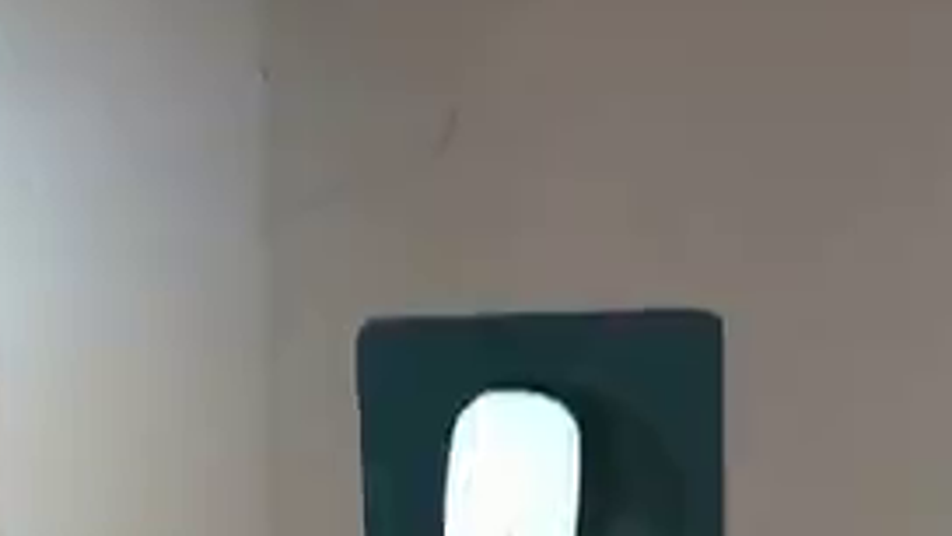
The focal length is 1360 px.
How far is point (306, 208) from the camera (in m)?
0.598
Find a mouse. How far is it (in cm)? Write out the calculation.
Location: (509, 506)
Opposite edges: (444, 509), (574, 514)
Apparent span = sqrt((574 - 444)^2 + (514 - 509)^2) = 130 px
True span ≈ 5.7 cm
Depth = focal length * true span / apparent span = 1360 * 5.7 / 130 = 59.6 cm
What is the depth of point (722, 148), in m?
0.601
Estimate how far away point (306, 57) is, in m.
0.591
